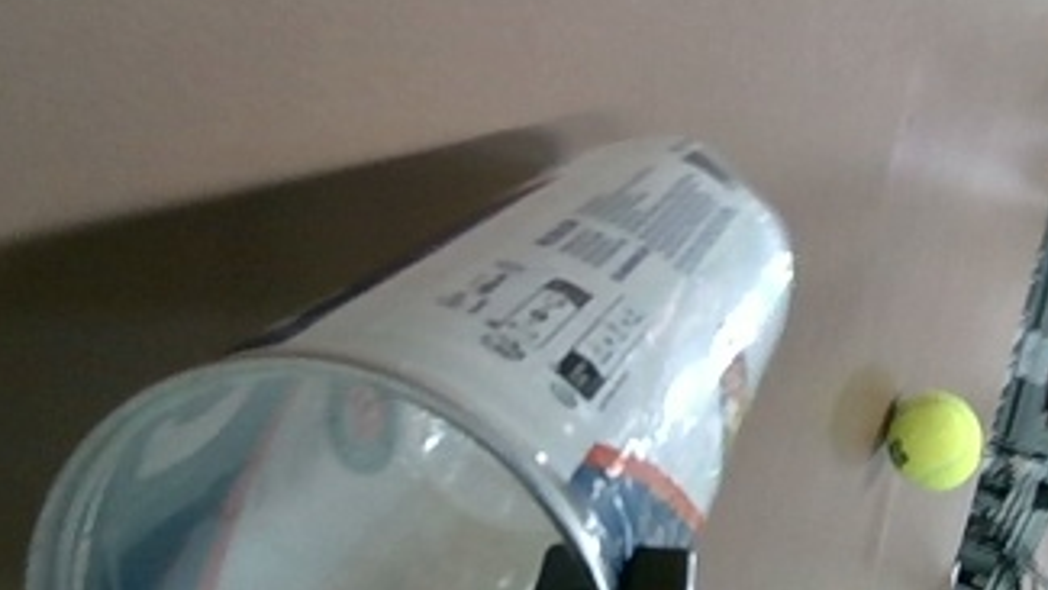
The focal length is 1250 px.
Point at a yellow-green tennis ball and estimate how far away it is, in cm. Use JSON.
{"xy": [936, 436], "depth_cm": 86.8}
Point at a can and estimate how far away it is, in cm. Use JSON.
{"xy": [320, 517], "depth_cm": 24.1}
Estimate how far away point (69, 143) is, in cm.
19.4
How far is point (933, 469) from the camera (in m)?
0.874
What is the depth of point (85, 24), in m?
0.191
